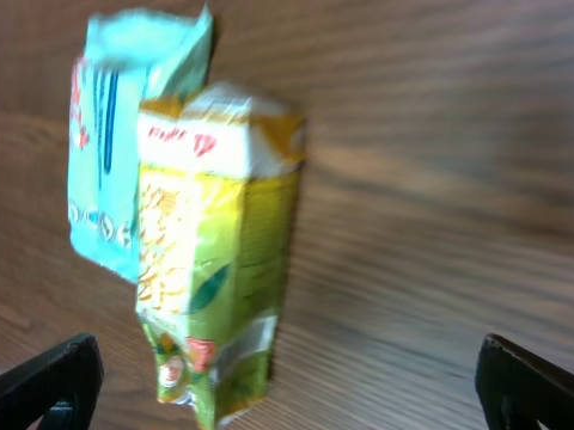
Looking from the camera, how much further away is the point at <151, 35> than the point at <421, 133>? In cm, please.
4.1 cm.
Depth of the point at <29, 200> from the viewer? In cm, please.
28.1 cm.
How far does the camera sit from the point at <212, 117>? In cm, please.
13.3 cm.
When you look at this picture and think about how far things are from the camera, which would you say is nearer, the point at <545, 68> or the point at <148, 18>?
The point at <545, 68>.
What's the camera's distance to the point at <298, 317>? In cm, please.
17.6 cm.
